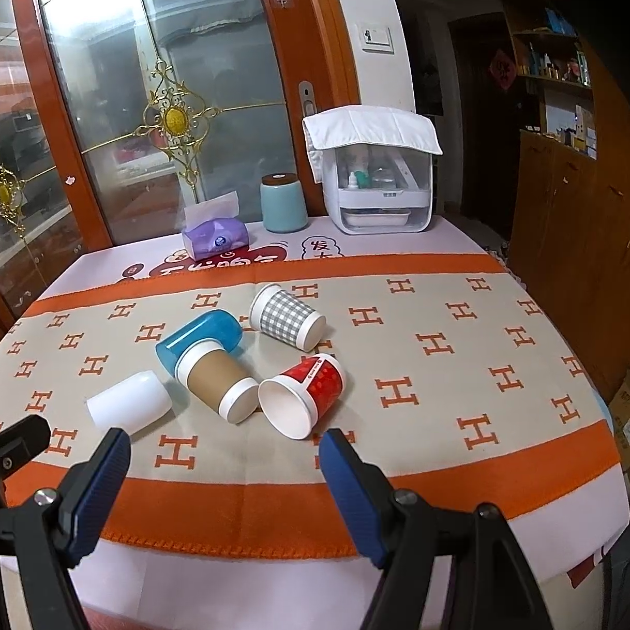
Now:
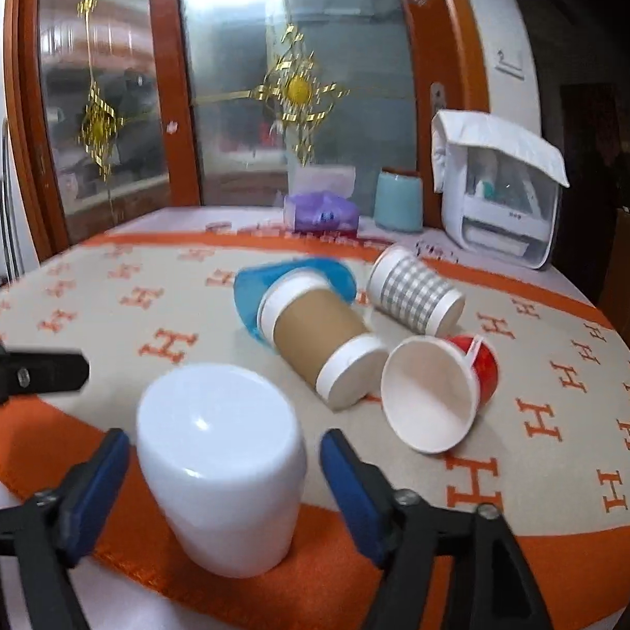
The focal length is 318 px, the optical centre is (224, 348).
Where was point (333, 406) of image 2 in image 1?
[234, 422]
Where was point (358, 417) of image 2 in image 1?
[253, 424]
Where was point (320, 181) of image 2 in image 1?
[208, 211]
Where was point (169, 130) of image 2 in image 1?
[68, 182]
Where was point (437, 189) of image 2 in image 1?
[317, 180]
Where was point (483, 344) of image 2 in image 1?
[325, 363]
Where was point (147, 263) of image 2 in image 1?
[86, 328]
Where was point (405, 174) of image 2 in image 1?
[283, 182]
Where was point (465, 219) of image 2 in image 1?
[343, 209]
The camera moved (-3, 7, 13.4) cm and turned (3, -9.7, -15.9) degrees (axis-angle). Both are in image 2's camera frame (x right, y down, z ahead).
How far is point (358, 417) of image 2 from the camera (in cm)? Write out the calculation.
Match in image 1: (253, 424)
Lens distortion: too large to triangulate
Estimated depth ≈ 20.1 cm
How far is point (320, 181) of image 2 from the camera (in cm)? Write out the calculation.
Match in image 1: (208, 211)
Lens distortion: too large to triangulate
Estimated depth ≈ 52.4 cm
